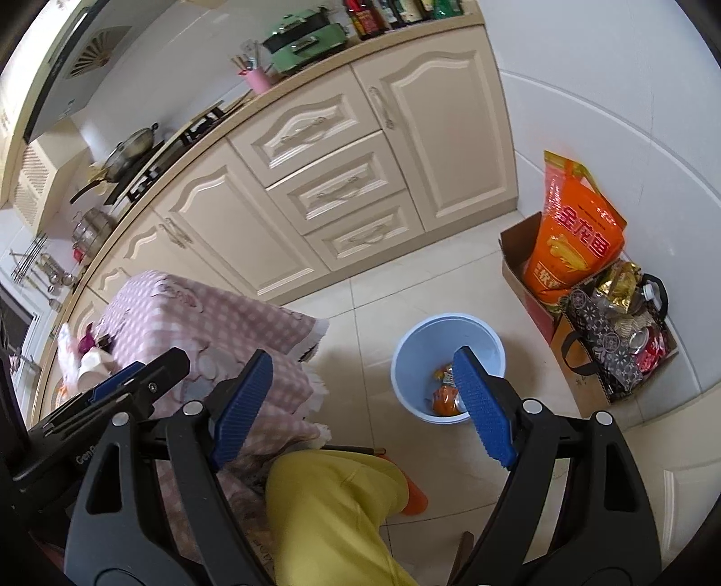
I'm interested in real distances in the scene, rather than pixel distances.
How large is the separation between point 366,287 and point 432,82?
30.92 inches

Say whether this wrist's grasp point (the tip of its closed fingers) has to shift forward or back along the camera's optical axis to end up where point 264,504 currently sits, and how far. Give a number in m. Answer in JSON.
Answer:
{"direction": "forward", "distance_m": 0.154}

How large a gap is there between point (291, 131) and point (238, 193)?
267 millimetres

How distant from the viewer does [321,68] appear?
566 mm

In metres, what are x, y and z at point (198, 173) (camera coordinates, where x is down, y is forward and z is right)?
(-0.326, 0.721, -0.513)

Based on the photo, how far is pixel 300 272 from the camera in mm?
1105

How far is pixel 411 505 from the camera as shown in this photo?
54.9 cm

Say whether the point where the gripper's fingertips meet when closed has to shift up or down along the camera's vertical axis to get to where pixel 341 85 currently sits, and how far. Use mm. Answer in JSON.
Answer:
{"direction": "up", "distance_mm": 546}

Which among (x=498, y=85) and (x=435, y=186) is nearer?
(x=498, y=85)

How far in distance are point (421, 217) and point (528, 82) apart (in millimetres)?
611

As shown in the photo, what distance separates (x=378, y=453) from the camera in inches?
26.57

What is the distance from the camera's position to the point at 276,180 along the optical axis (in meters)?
0.794

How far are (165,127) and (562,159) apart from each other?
1.623 metres

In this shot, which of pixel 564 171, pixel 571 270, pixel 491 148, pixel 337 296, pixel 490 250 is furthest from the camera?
pixel 337 296

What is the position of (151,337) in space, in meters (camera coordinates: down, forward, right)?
(0.064, 0.231, -0.226)

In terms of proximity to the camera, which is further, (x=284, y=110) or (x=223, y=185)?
(x=223, y=185)

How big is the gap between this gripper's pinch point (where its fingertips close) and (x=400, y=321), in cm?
84.9

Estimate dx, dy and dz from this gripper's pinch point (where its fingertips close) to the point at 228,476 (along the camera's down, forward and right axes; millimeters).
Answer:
(225, 136, -178)

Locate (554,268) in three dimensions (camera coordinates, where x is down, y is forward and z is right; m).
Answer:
(-0.023, 0.601, 0.499)

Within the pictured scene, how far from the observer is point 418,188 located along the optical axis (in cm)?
88.6

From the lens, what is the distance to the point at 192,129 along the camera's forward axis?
873 millimetres

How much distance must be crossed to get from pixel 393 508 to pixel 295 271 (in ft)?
2.961

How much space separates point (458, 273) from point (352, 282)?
43.6 cm

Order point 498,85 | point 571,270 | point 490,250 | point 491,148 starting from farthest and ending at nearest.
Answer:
point 490,250 → point 491,148 → point 498,85 → point 571,270

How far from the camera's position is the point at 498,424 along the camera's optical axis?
0.069 m

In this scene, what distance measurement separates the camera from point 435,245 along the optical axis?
3.587ft

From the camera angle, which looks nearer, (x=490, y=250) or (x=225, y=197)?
(x=225, y=197)
